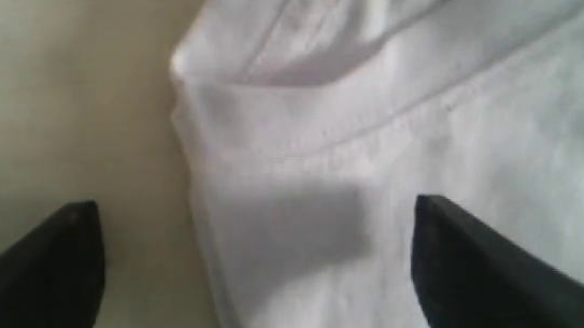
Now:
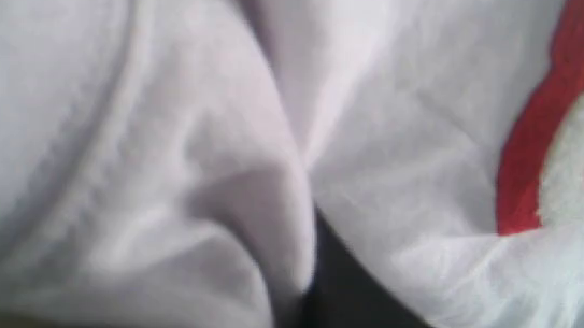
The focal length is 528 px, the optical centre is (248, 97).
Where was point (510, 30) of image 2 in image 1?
out of view
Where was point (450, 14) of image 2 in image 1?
out of view
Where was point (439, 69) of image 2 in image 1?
out of view
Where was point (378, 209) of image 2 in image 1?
out of view
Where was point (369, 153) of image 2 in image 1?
out of view
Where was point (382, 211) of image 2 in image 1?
out of view
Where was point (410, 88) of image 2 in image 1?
out of view
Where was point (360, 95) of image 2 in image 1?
out of view
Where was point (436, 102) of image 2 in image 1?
out of view
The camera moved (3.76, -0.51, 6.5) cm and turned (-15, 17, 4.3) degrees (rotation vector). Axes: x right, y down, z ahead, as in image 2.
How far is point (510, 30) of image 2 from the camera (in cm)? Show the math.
In image 1: out of view, so can't triangulate
Estimated depth ≈ 14.0 cm
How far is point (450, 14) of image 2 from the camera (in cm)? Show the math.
In image 1: out of view, so can't triangulate
Estimated depth ≈ 12.9 cm
